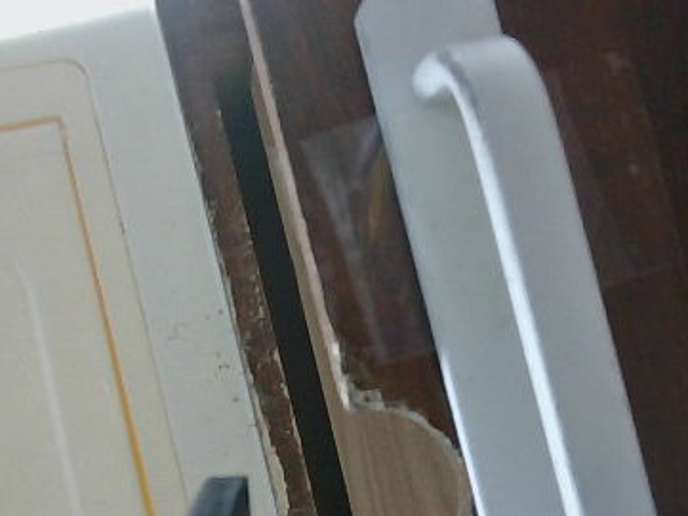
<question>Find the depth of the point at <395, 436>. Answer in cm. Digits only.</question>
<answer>18.6</answer>
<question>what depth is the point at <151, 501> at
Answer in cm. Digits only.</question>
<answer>29.4</answer>
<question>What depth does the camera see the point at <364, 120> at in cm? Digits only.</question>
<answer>17.8</answer>
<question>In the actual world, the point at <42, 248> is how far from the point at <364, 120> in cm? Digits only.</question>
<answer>16.2</answer>
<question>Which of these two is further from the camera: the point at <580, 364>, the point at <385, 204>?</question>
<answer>point at <385, 204></answer>
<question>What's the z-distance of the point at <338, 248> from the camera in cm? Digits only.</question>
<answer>17.7</answer>
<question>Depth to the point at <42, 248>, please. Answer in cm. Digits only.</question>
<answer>30.1</answer>
